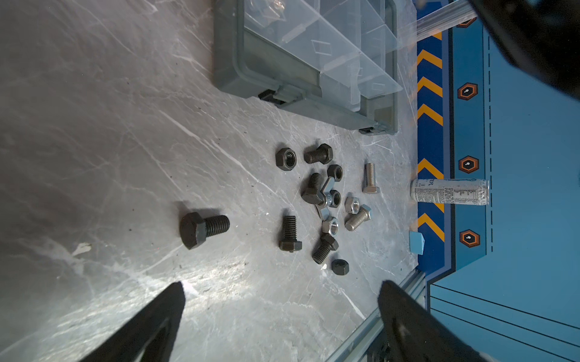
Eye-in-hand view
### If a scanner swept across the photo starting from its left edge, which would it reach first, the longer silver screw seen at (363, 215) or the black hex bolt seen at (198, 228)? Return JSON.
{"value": "the black hex bolt"}

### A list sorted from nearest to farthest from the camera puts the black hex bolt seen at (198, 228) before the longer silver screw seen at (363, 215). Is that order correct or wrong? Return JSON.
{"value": "correct"}

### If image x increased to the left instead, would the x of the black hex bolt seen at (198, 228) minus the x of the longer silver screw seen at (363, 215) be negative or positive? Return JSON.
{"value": "positive"}

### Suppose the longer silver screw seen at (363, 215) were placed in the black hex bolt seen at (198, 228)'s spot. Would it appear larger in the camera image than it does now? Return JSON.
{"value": "yes"}

